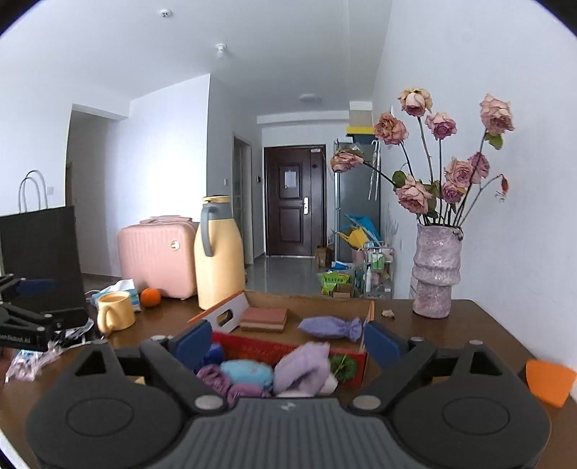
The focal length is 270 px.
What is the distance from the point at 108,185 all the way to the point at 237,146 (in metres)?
2.021

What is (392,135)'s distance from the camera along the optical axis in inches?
19.09

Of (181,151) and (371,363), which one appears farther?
(181,151)

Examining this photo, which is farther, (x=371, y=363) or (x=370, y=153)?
(x=370, y=153)

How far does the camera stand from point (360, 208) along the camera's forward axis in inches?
120.23

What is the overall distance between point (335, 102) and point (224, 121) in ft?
5.806

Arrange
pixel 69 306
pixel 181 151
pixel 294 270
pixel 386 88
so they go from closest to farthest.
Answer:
pixel 69 306 < pixel 386 88 < pixel 181 151 < pixel 294 270

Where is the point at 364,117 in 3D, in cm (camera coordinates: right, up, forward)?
(105.9, 202.2, 330.9)

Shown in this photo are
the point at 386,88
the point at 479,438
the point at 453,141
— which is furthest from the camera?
the point at 386,88

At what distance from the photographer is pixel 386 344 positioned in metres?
0.110

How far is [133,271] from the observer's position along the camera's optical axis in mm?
760

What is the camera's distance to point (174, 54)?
1.969 m

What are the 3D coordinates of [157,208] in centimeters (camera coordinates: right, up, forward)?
(-164.4, 64.2, 298.8)

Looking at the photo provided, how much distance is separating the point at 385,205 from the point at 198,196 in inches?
80.99

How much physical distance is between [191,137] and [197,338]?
3.194 metres

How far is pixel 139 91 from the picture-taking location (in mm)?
2625

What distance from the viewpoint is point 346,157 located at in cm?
51.7

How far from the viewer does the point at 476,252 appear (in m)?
0.711

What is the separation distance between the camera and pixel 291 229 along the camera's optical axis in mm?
4949

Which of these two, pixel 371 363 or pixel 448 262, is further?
pixel 448 262

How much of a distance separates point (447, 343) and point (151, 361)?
0.578 m

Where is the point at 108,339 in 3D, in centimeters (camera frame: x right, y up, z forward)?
(-41.9, -18.4, 49.8)

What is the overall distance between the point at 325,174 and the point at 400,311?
169.91 inches
